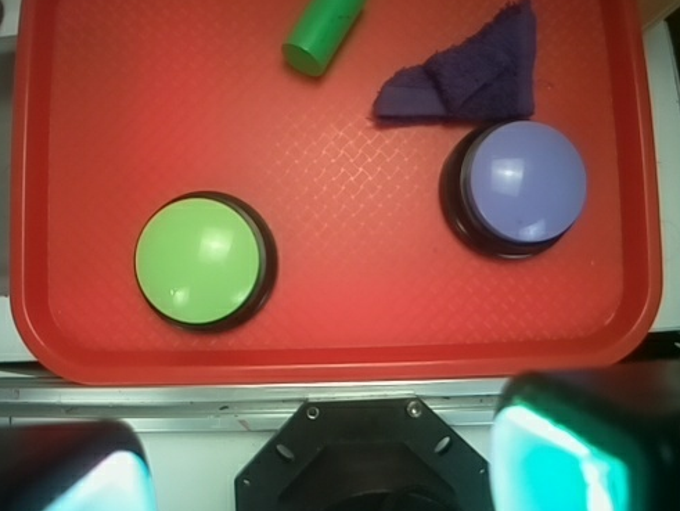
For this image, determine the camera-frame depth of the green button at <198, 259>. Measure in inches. 9.7 in.
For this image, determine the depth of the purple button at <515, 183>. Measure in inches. 10.3 in.
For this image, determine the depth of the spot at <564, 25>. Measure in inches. 12.2 in.
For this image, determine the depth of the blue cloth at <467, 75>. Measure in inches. 10.8 in.
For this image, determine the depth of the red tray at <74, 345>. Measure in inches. 10.6 in.
